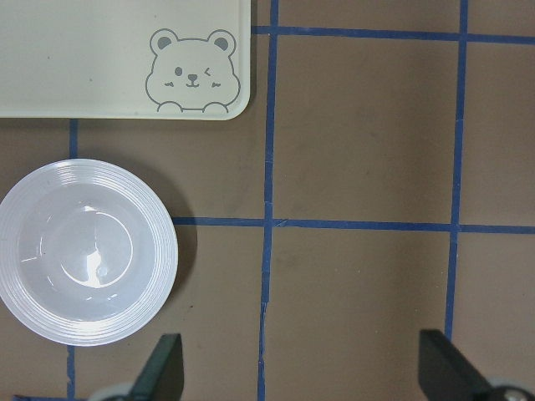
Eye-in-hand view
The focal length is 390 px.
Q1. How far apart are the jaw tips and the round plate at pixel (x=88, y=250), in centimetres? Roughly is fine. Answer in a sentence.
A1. The gap is 40 cm.

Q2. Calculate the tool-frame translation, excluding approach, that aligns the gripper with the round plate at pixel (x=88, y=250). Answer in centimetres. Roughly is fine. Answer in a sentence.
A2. It's 24 cm to the left and 3 cm down in the gripper's frame.

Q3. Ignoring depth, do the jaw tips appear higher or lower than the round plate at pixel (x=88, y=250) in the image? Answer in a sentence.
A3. In the image, the jaw tips appear lower than the round plate at pixel (x=88, y=250).

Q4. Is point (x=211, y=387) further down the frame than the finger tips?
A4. Yes.

